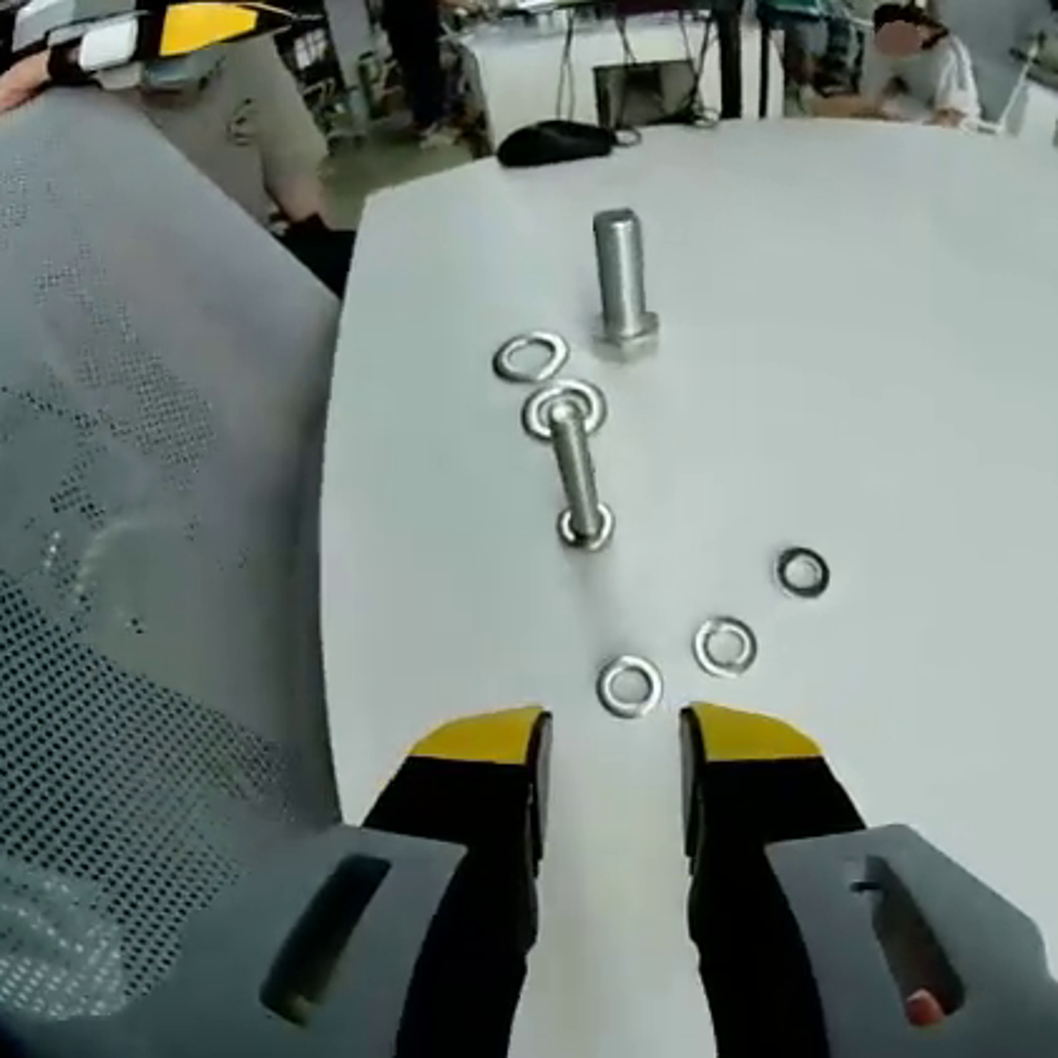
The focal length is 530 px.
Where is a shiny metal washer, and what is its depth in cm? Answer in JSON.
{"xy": [629, 709], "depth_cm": 14.4}
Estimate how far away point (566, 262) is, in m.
0.30
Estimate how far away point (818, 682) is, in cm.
14.2
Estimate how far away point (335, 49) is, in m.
3.13
